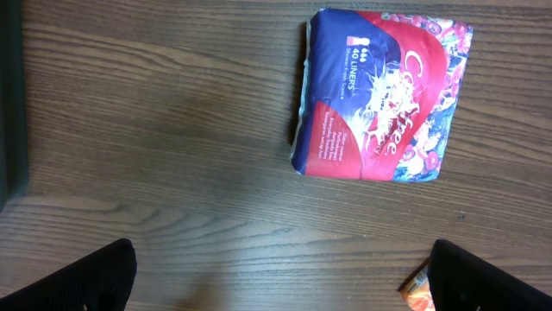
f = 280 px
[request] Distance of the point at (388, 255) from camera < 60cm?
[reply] yes
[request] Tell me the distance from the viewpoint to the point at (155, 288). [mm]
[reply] about 320mm
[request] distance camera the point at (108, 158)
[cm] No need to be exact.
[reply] about 28cm
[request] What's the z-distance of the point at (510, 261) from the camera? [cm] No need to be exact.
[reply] about 33cm
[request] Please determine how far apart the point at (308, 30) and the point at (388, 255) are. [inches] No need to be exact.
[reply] about 10in
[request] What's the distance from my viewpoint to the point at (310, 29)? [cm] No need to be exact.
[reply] about 22cm
